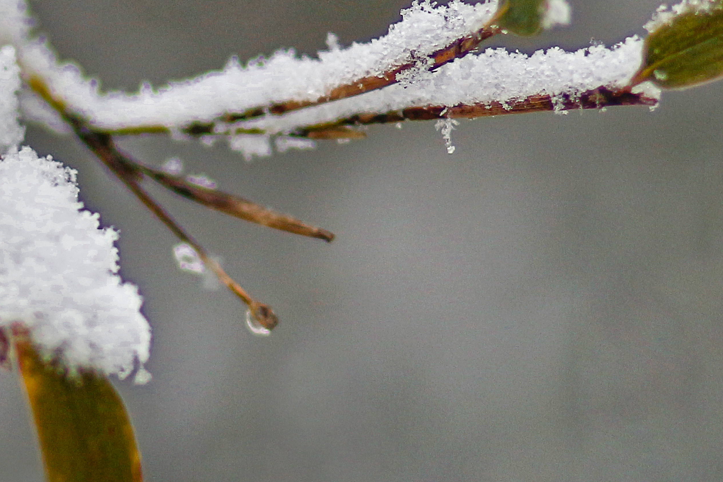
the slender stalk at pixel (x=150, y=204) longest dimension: 36 mm
